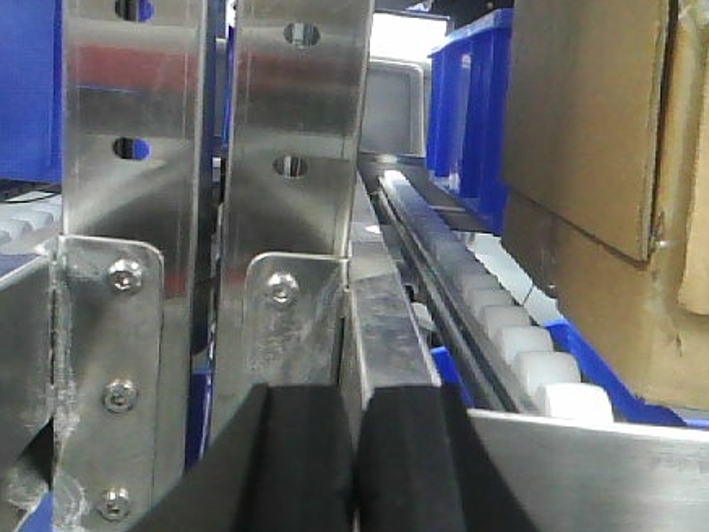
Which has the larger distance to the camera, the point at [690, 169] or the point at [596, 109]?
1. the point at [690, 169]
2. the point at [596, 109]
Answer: 2. the point at [596, 109]
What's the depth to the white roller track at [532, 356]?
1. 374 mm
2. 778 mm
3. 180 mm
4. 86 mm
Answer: 1. 374 mm
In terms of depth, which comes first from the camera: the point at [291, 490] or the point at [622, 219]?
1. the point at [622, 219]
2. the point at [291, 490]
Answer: 2. the point at [291, 490]
